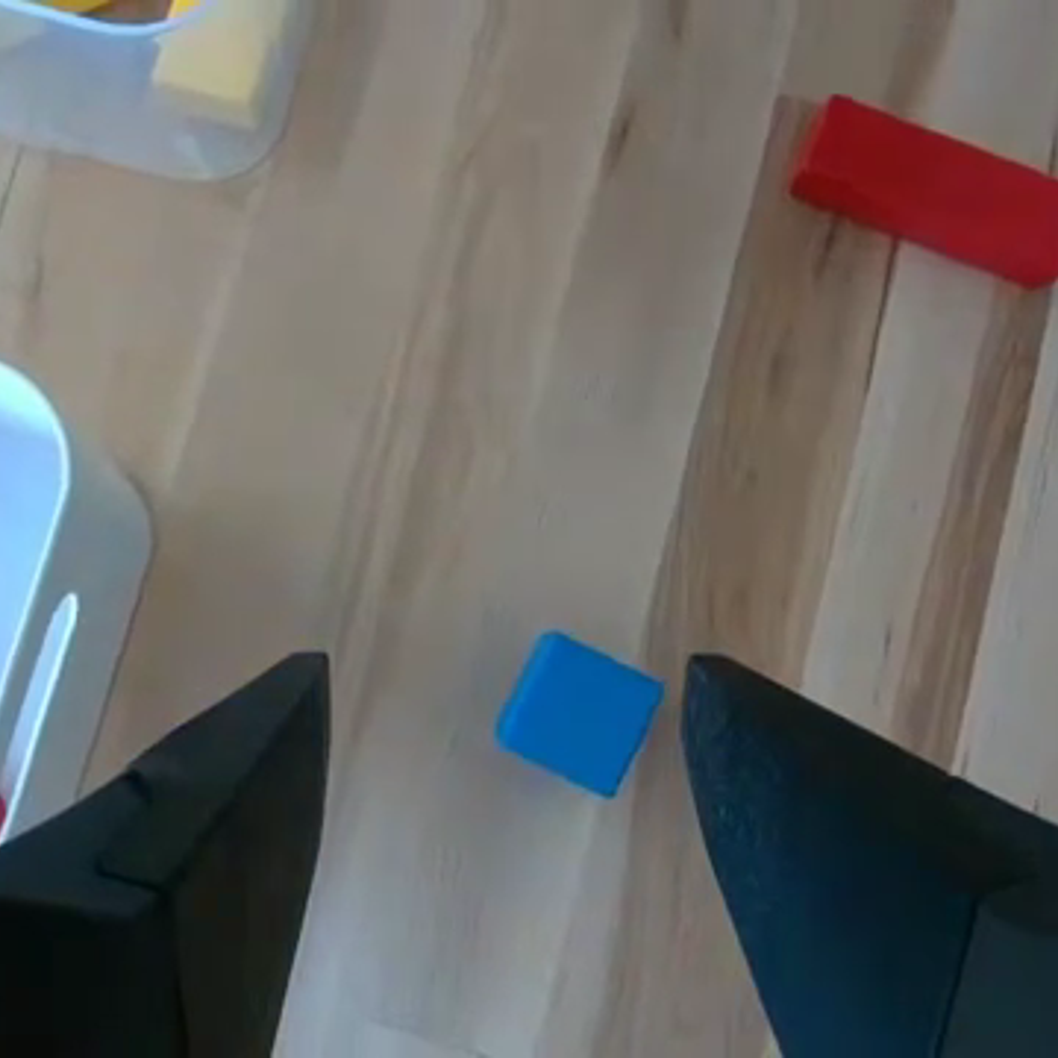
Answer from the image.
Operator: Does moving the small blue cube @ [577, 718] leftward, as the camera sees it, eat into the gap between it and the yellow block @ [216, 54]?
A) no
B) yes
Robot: B) yes
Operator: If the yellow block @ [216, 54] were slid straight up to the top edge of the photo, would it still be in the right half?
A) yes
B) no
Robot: B) no
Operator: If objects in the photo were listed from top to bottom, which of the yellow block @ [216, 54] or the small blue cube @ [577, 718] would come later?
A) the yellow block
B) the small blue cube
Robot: B) the small blue cube
